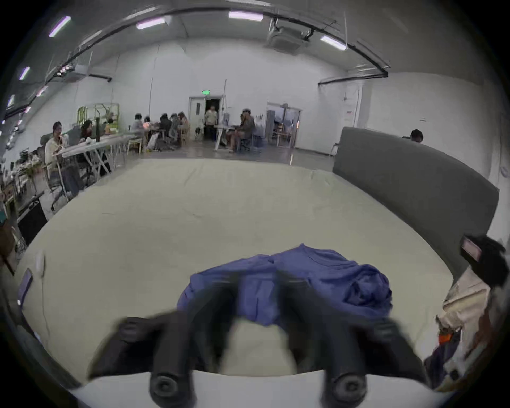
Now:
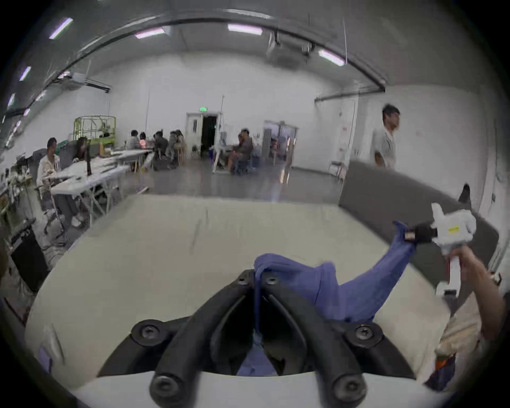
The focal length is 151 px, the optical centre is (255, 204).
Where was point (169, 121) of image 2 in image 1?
[171, 107]
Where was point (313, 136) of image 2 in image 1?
[316, 119]
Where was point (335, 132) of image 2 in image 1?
[339, 116]
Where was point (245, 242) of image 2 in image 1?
[232, 184]
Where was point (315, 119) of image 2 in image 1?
[318, 102]
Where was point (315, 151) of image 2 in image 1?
[318, 133]
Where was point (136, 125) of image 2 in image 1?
[140, 110]
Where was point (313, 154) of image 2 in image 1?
[316, 137]
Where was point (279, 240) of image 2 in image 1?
[265, 186]
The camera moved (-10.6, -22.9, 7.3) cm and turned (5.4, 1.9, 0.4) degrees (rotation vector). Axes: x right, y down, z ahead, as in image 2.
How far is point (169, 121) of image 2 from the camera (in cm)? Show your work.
Same point in image 1: (171, 107)
Lens distortion: too large to triangulate
Depth ≈ 528.7 cm
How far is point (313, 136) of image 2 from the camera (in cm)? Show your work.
Same point in image 1: (316, 119)
Lens distortion: too large to triangulate
Depth ≈ 685.2 cm
